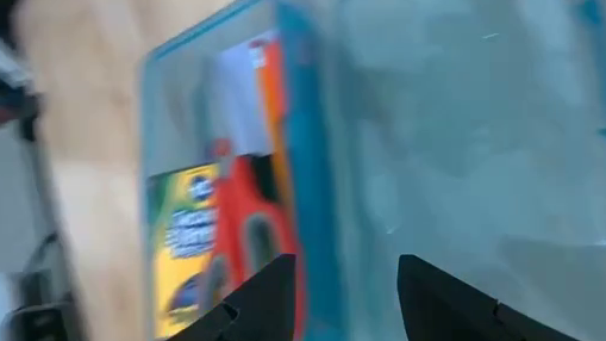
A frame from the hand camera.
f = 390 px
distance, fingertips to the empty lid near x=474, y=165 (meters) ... 0.105
